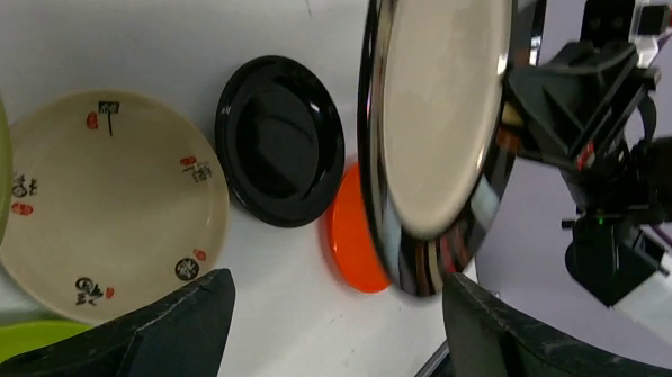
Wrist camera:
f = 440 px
- Approach-axis distance from fingertips to the black plate @ (278, 128), please. Give it in inches. Just the number.
= 9.5
- How far forward, along the gripper's axis, is the lime green plate @ (26, 337) from the tips of the jaws (inches)? Just the number.
= 1.1
- How far to the left or right of where the gripper is pointing is the black plate @ (278, 128) (inches)? Just the number. Positive means left.
= +2.4
- Sideways adjustment for the lime green plate @ (26, 337) (inches)? Just the number. Use signs: + is left.
= +7.0
- Could you estimate how far the beige plate @ (118, 209) is from the camera (inches)? Just the number.
= 11.6
- Which way is the beige plate @ (118, 209), left or right of the gripper jaws?
= left
